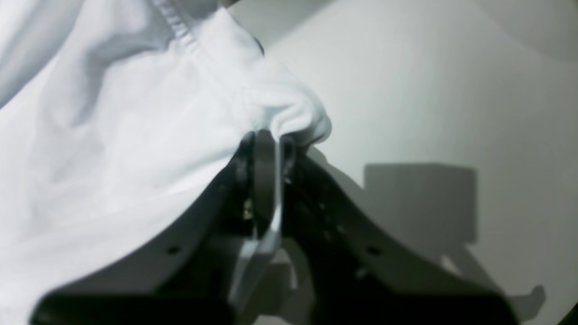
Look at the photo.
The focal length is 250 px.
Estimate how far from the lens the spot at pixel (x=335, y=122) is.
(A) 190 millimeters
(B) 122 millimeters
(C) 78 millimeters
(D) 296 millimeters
B

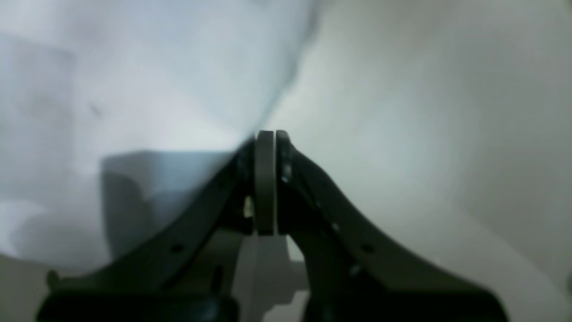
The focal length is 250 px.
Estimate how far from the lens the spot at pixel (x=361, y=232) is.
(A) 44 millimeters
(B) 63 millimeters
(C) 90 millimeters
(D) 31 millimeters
B

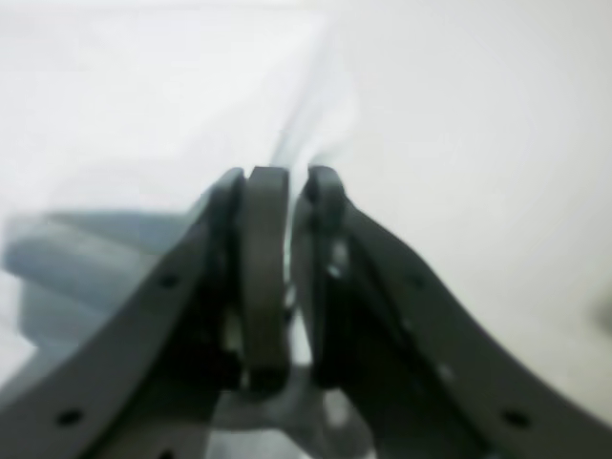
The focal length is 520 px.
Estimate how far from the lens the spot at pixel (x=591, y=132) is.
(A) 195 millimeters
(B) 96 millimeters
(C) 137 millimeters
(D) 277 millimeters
A

